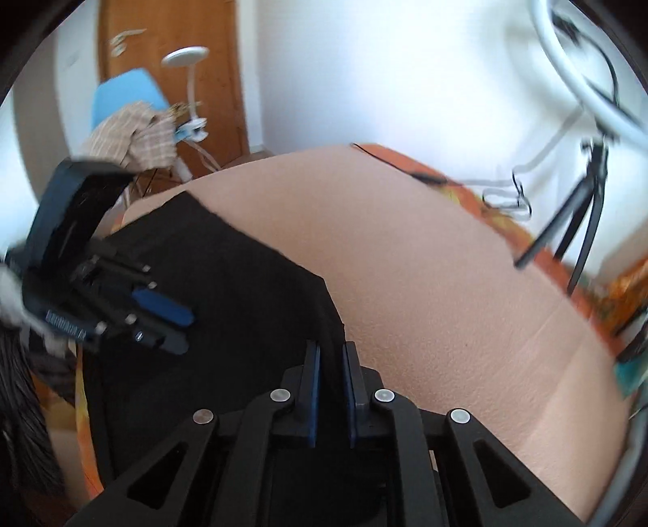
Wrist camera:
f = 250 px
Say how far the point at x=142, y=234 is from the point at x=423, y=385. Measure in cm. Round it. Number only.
38
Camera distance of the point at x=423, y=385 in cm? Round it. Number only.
16
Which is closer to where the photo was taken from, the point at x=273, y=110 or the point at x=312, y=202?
point at x=312, y=202
